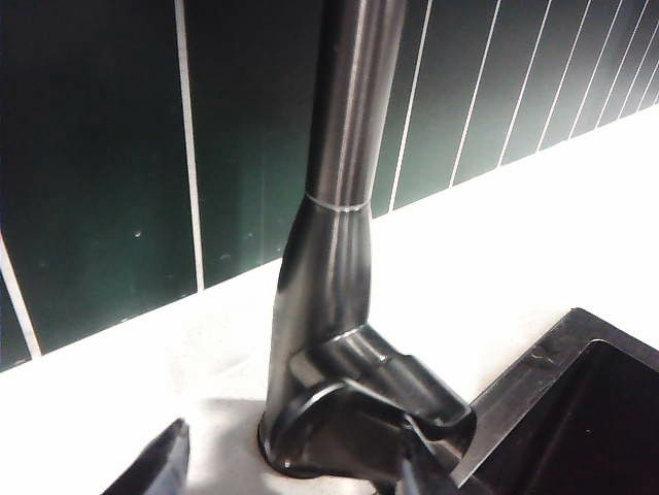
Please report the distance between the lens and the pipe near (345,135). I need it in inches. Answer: 6 in
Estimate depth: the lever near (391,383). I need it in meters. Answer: 0.17 m
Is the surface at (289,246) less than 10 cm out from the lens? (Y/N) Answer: N
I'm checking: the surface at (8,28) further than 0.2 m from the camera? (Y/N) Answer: N
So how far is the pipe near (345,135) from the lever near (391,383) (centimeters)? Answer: 9 cm
